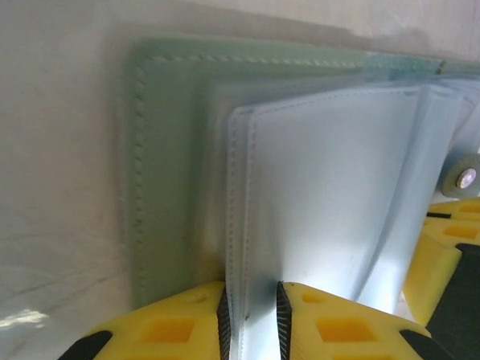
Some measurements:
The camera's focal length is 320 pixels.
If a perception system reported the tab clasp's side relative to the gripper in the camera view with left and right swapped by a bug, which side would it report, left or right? Left
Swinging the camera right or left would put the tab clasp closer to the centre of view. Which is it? Right
